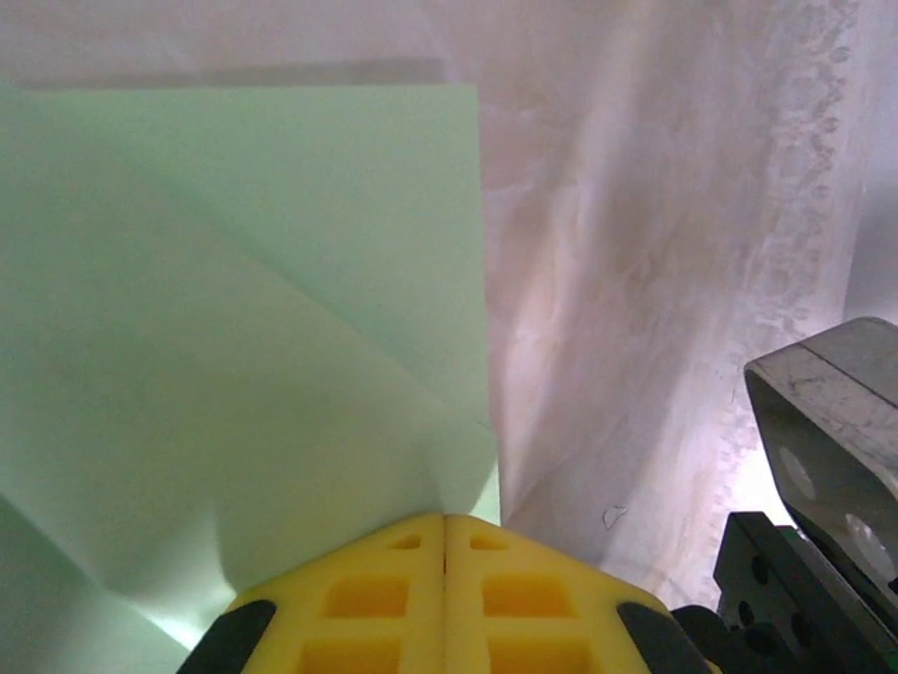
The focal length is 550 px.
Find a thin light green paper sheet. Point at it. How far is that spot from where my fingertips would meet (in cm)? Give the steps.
Where the fingertips would meet: at (444, 543), depth ~ 9.4 cm
Thin light green paper sheet: at (244, 323), depth ~ 6.5 cm
Ahead = object depth - fingertip depth = 6.5 - 9.4 = -2.9 cm
Right of the fingertips ~ -2.4 cm
Down from the fingertips ~ -3.6 cm
Distance = sqrt(ahead**2 + right**2 + down**2) = sqrt((-2.9)**2 + (-2.4)**2 + (-3.6)**2) = 5.2 cm
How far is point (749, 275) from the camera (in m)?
0.227
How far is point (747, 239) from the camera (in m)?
0.215
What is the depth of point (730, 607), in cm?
14.3
